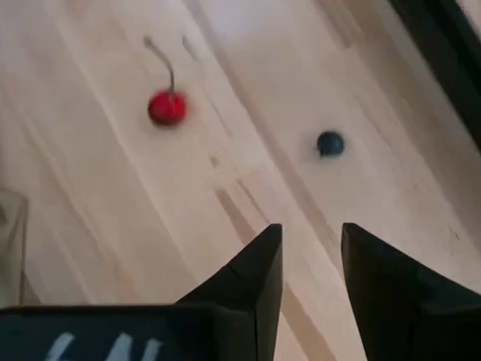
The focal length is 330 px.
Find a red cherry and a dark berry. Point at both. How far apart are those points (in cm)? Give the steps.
Red cherry: pixel (166, 107), depth: about 19.1 cm
Dark berry: pixel (331, 145), depth: about 17.2 cm
Gap across the image: about 9.7 cm
Depth gap = 19.1 - 17.2 = 1.9 cm
Straight-line distance = sqrt(gap across the image^2 + depth gap^2) = sqrt(9.7^2 + 1.9^2) = 9.9 cm
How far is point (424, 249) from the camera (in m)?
0.17
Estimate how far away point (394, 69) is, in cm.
16.6
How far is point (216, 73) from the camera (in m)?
0.19
